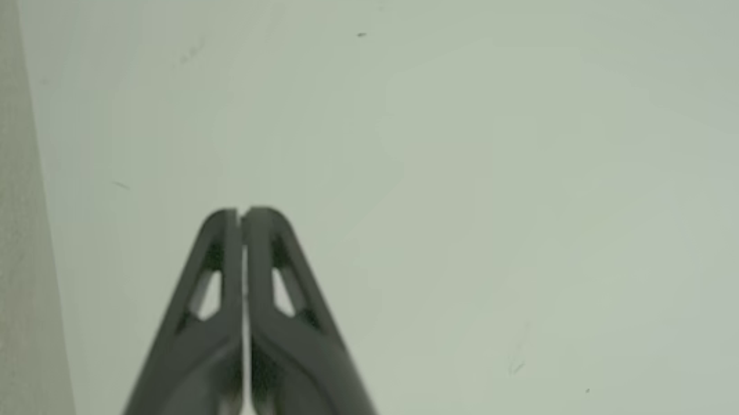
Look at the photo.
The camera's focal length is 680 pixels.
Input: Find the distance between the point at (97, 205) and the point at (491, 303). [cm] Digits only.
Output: 38.9
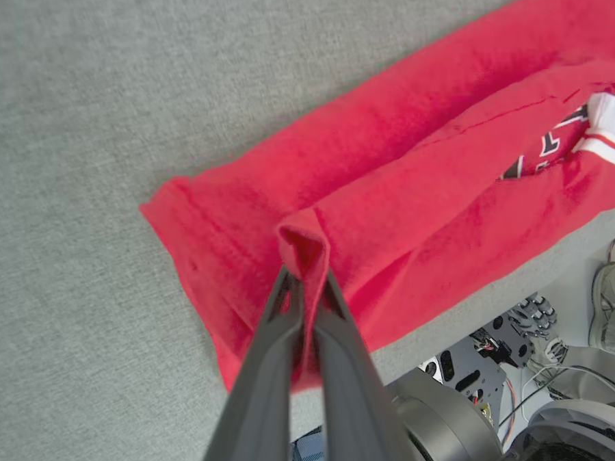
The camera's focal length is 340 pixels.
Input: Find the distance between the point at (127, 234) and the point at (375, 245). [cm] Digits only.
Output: 9.3
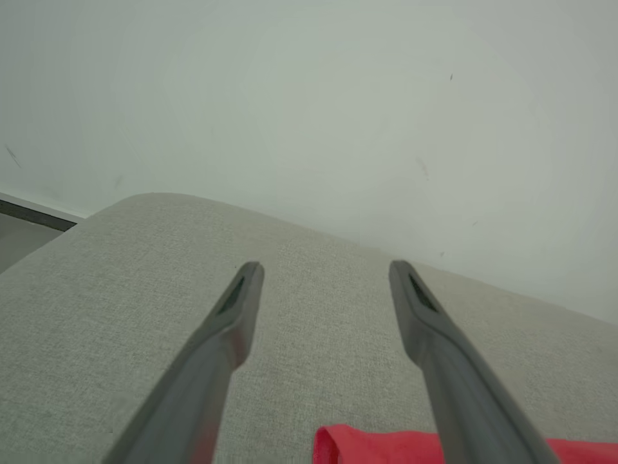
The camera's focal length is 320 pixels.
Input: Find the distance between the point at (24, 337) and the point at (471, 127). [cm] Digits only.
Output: 58.1
